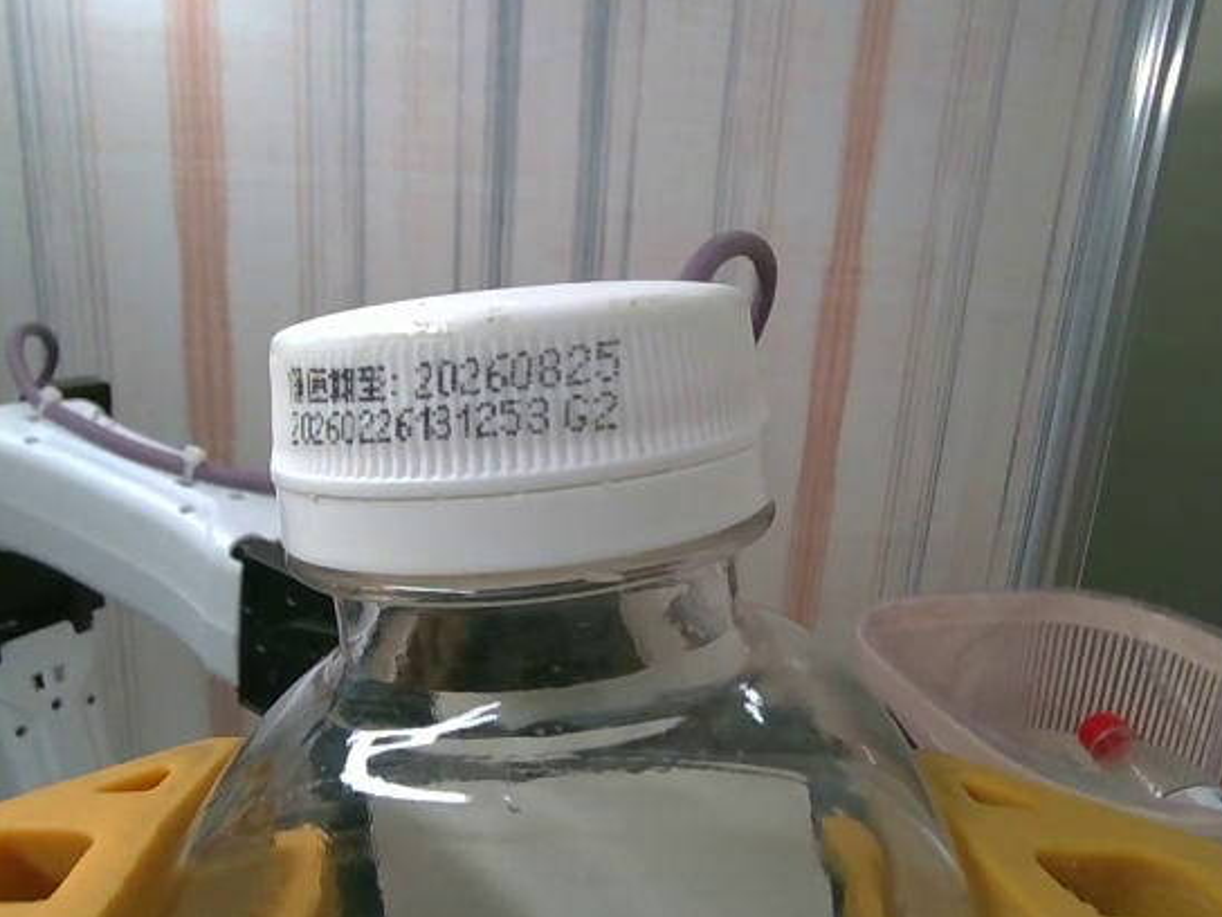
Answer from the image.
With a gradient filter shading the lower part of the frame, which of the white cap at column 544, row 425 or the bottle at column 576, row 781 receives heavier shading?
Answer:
the bottle
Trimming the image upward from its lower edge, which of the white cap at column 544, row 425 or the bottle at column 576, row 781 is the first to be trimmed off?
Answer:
the bottle
